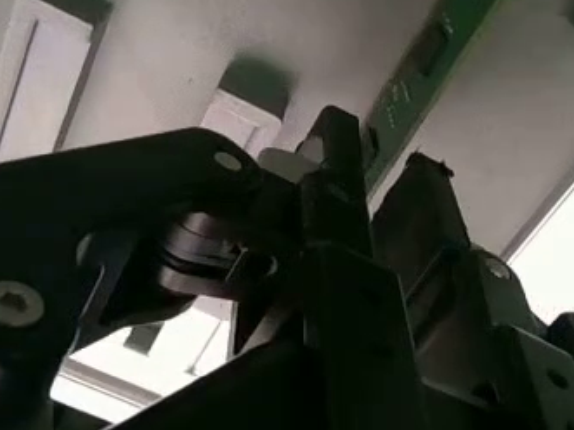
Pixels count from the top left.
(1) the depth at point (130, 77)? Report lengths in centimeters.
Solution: about 17.2 cm
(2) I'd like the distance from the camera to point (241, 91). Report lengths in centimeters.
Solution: about 16.6 cm
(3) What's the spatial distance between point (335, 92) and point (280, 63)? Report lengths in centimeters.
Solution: about 1.5 cm
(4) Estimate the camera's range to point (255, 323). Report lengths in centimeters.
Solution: about 11.3 cm
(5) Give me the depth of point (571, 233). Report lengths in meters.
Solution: about 0.193 m
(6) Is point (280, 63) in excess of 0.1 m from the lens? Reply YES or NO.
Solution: YES
